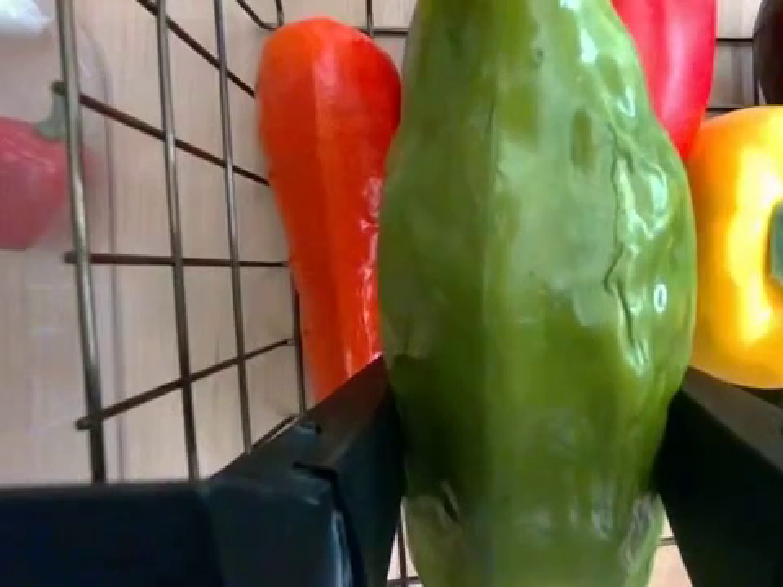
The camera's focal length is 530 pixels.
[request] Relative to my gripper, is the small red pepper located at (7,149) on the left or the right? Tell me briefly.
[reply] Looks like left.
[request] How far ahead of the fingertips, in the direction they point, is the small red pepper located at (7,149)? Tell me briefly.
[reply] That'd be 4.4 cm.
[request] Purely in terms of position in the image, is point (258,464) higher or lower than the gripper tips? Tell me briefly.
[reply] In the image, point (258,464) appears lower than the gripper tips.
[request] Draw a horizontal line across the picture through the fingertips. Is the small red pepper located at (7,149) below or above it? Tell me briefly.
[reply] In the picture, the small red pepper located at (7,149) is above the fingertips.
